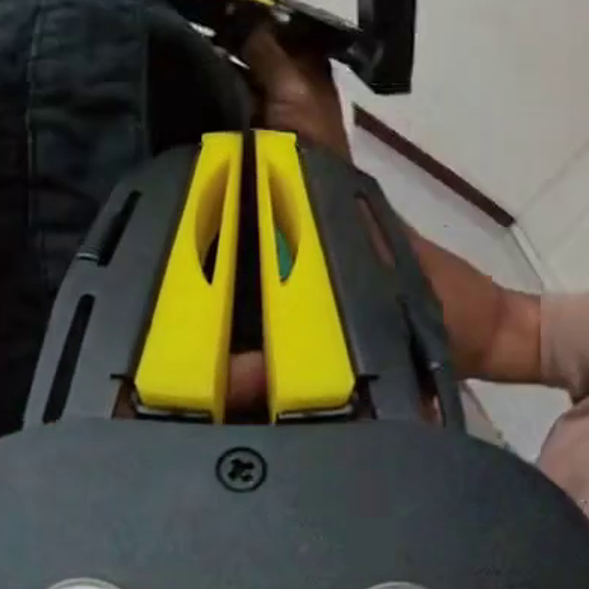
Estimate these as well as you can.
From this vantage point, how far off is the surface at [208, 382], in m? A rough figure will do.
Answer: Its depth is about 0.07 meters.
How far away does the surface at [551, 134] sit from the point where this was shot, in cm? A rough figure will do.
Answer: About 233 centimeters.
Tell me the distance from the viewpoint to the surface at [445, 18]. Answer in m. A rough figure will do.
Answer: About 1.90 meters from the camera.
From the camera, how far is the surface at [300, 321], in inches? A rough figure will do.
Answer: It's 3 inches away.
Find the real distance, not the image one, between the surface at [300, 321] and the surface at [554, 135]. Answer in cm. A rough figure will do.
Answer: Somewhere around 296 centimeters.
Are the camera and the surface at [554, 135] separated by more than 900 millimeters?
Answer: yes
